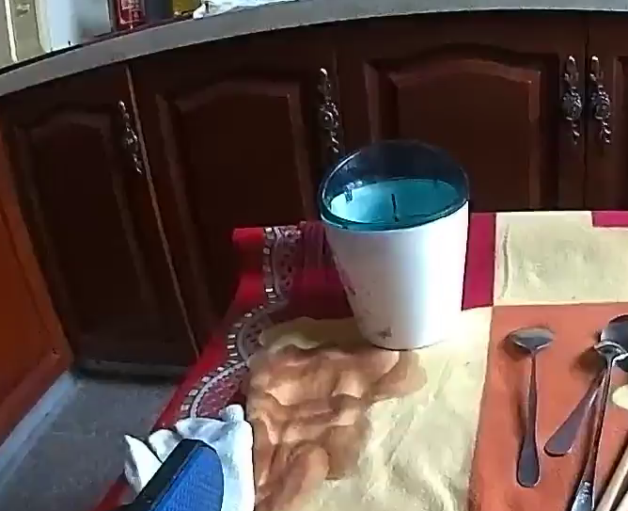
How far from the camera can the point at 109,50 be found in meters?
1.02

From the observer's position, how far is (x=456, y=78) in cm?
88.6

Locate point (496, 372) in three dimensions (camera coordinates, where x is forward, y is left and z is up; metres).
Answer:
(0.422, -0.139, -0.090)

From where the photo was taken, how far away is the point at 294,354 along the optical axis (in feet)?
1.62

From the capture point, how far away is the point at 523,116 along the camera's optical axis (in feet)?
2.89

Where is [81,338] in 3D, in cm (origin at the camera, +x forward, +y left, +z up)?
(139.7, 60.6, -19.6)

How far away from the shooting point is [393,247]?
0.42 metres

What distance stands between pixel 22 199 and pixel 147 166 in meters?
0.39

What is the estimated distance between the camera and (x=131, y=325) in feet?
4.32

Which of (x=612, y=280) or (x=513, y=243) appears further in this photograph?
(x=513, y=243)

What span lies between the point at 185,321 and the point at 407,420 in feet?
3.06

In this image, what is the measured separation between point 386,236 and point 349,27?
0.60 meters

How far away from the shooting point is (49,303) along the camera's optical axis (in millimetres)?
1349

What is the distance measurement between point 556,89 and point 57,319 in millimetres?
1242

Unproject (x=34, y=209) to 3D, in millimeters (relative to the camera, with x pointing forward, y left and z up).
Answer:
(1246, 662, 114)

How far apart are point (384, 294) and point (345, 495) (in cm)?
16.6

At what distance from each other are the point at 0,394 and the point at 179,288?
1.662ft

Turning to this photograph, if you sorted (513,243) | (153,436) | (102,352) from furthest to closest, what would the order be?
1. (102,352)
2. (513,243)
3. (153,436)

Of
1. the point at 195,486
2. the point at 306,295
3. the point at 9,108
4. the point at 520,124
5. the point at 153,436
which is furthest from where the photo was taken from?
the point at 9,108

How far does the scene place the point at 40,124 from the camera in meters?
1.15

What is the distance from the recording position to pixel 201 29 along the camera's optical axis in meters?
0.95

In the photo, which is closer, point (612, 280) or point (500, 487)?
point (500, 487)

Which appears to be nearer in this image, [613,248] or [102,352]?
[613,248]
